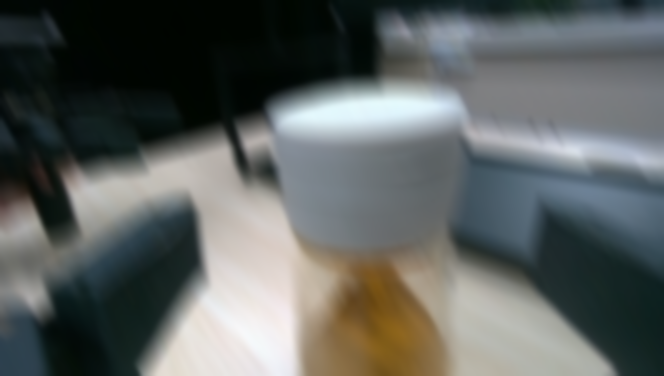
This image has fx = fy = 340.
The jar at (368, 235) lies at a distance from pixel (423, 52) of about 182.4 cm.
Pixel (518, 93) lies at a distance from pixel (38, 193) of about 172.8 cm.
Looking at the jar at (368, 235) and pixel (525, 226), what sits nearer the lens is the jar at (368, 235).
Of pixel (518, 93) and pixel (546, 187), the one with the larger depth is pixel (518, 93).
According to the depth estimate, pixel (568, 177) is 34.4 cm from the camera.
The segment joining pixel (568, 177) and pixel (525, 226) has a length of 11.6 cm.
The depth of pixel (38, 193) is 27.1 cm.
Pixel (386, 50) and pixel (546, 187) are 169.0 cm apart.
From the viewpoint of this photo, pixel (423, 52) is 171.0 cm away.
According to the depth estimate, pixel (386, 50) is 184.5 cm from the camera.
